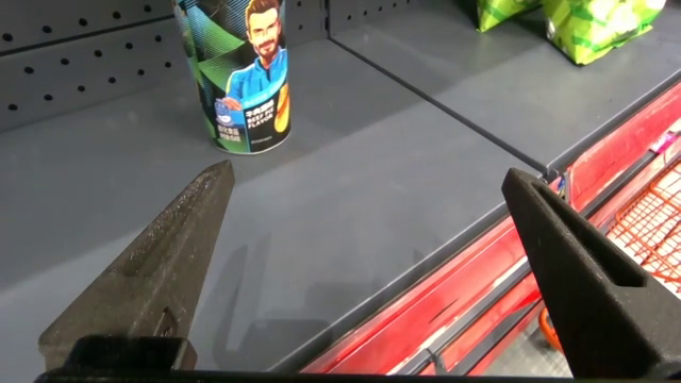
1. From where this photo was taken, how far away is the matching tube at (246, 75)? I need it in cm. No need to be exact.
Looks like 23 cm.
2. How far back from the lens is the spot at pixel (143, 20)? I need it in cm. No need to be exact.
29 cm.
3. Please report the distance between the lens and the spot at pixel (211, 323). I need it in cm. No need to be exact.
Depth: 17 cm.
